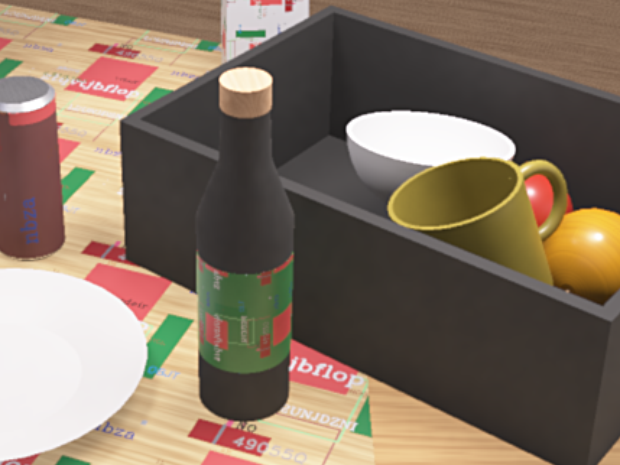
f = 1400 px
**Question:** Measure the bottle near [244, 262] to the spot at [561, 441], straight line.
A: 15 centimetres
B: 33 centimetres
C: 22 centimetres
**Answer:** C

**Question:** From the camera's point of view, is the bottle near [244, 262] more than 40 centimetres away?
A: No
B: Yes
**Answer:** B

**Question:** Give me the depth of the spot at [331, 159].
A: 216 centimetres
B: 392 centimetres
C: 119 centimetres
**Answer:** C

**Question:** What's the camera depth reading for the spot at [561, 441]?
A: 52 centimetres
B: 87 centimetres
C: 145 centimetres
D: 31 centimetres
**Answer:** B

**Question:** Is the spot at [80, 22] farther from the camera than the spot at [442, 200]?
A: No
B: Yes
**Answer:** B

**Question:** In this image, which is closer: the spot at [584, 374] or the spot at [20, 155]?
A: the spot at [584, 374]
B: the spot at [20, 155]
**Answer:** A

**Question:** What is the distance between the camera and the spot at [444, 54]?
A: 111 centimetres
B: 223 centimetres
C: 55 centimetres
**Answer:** A

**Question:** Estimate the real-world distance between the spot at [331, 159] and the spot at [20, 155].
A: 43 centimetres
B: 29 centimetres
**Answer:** B

